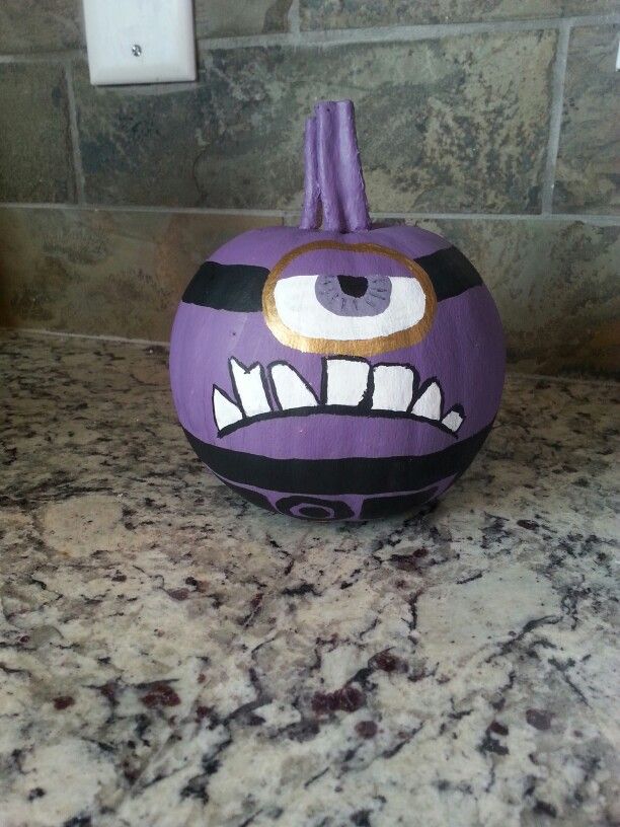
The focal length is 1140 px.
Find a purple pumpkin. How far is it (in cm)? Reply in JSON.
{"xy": [337, 353], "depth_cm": 55.8}
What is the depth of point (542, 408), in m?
0.827
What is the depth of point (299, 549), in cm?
62.1
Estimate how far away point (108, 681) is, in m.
0.520
